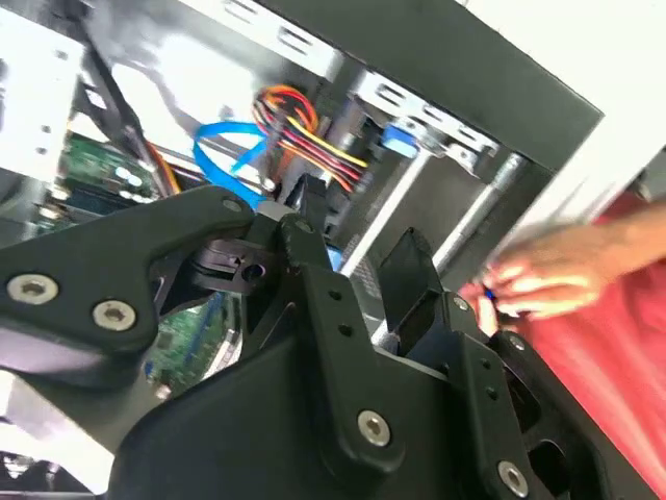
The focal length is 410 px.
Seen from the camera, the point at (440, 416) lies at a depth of 80 millimetres.
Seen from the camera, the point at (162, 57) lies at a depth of 299 millimetres.
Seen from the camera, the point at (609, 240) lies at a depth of 467 millimetres.
